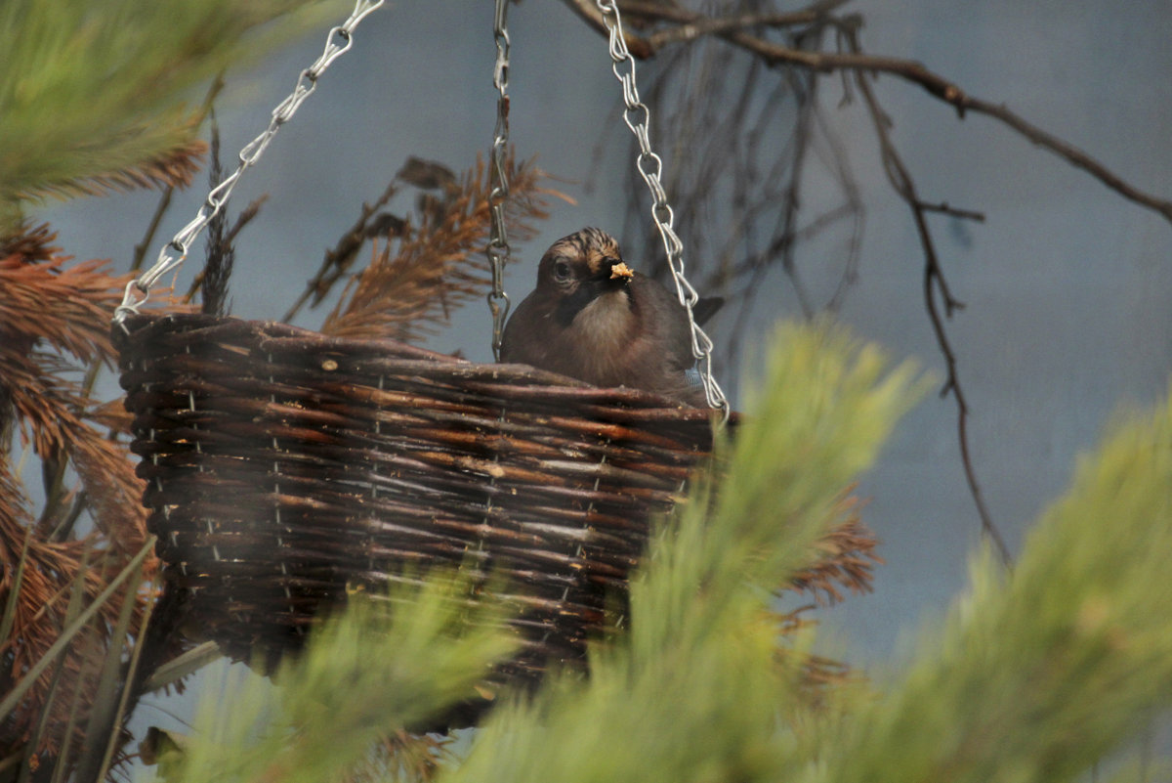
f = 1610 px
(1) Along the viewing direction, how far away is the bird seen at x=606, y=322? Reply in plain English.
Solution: Maybe 926mm.
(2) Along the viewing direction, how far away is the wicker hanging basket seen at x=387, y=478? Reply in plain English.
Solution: Maybe 694mm.
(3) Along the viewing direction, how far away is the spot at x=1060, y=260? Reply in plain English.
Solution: Maybe 1162mm.
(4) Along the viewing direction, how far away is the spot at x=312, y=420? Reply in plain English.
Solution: Maybe 693mm.
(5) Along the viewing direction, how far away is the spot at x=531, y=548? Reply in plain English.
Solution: Maybe 697mm.
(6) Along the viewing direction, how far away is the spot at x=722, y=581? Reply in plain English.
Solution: Maybe 466mm.
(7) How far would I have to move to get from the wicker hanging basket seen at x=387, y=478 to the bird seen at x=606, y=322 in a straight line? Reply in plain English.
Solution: approx 264mm
